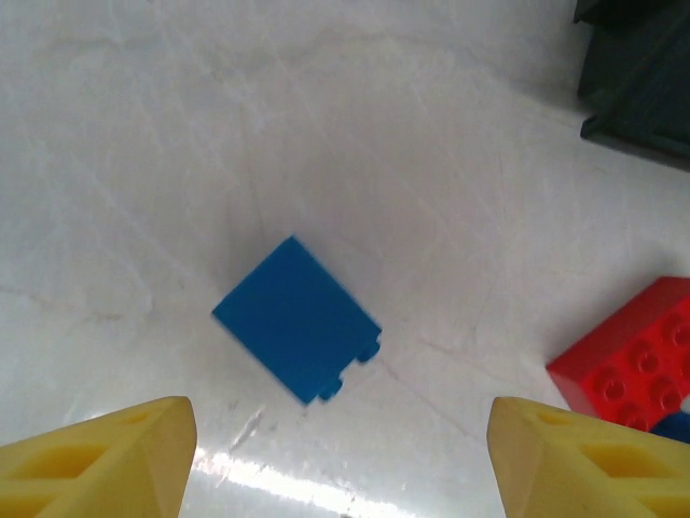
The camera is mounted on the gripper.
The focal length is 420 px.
**Question:** If the arm must stay on the far side of the blue lego located at x=291, y=313 from the red lego located at x=623, y=375, which side of the blue lego located at x=291, y=313 should it be on, right or left?
**Answer:** left

**Question:** If the arm carries something sideways from the red lego located at x=623, y=375 to the blue lego located at x=291, y=313, which direction does it move across the picture, right or left?
**Answer:** left

